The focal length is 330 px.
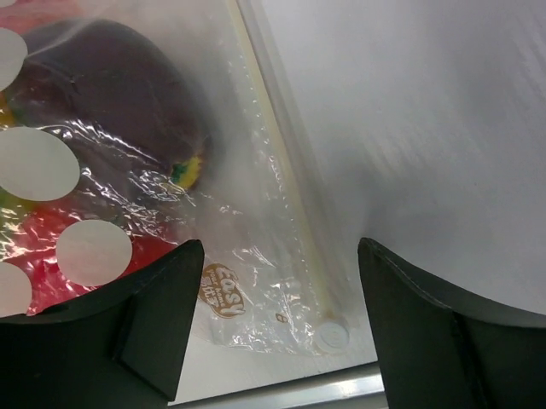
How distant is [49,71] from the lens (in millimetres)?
112

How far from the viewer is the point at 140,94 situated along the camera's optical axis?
127 mm

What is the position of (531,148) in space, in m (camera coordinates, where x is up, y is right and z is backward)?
(0.019, 0.087, -0.113)

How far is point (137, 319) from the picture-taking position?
0.276 feet

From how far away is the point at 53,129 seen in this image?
0.114m

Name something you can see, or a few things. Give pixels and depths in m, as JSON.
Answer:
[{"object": "bag", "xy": [256, 290], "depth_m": 0.180}, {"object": "zip strip", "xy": [281, 171], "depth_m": 0.157}, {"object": "maroon fruit", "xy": [111, 85], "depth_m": 0.122}]

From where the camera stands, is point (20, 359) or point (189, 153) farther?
point (189, 153)

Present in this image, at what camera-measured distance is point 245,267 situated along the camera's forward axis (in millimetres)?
179

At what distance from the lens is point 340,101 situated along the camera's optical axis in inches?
5.45

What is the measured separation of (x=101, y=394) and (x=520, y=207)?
5.53 inches

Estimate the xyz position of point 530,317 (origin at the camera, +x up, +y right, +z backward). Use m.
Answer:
(-0.022, 0.050, -0.065)

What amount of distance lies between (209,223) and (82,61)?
9.1 cm

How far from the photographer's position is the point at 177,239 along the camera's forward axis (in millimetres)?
154

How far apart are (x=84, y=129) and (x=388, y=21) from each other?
11.8cm

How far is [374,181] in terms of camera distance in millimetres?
139

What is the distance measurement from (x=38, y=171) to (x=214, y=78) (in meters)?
0.087

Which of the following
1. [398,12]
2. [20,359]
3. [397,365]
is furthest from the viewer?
[398,12]

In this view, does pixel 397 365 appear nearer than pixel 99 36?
Yes
